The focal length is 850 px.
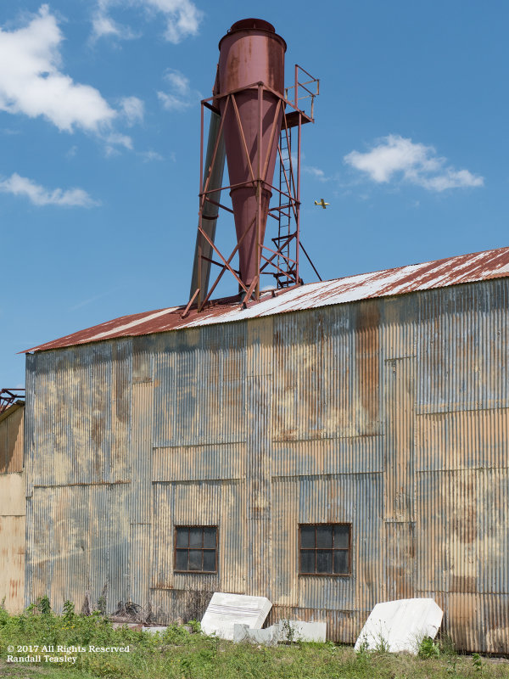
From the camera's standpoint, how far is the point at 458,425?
19188 mm

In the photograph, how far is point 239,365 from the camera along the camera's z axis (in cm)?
2297

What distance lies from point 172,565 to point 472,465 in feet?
29.7

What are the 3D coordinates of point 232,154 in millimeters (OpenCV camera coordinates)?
(-756, -6447, 29594)

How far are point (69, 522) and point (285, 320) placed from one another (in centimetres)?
947

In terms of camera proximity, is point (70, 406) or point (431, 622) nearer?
point (431, 622)

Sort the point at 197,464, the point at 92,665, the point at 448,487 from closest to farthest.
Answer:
the point at 92,665, the point at 448,487, the point at 197,464

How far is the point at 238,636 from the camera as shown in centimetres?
2020

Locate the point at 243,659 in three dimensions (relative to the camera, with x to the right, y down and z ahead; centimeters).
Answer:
(-23, 634, 1678)

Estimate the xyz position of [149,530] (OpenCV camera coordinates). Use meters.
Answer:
(-2.97, 5.42, 24.00)

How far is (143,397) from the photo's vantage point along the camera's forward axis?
81.3 feet

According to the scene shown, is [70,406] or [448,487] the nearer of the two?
[448,487]

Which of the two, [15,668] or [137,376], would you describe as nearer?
[15,668]

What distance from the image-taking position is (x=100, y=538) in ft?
82.1

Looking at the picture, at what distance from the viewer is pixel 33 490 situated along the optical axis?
27047 millimetres

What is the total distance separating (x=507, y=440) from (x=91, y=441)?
12.8 meters

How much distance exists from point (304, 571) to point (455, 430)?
5261 mm

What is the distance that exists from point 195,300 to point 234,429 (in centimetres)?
776

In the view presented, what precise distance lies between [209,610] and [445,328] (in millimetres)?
9409

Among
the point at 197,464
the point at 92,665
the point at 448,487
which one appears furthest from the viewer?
the point at 197,464

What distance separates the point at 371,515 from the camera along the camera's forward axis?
20156 millimetres

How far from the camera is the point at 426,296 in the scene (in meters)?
20.1

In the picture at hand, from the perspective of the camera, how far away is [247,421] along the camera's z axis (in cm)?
2255
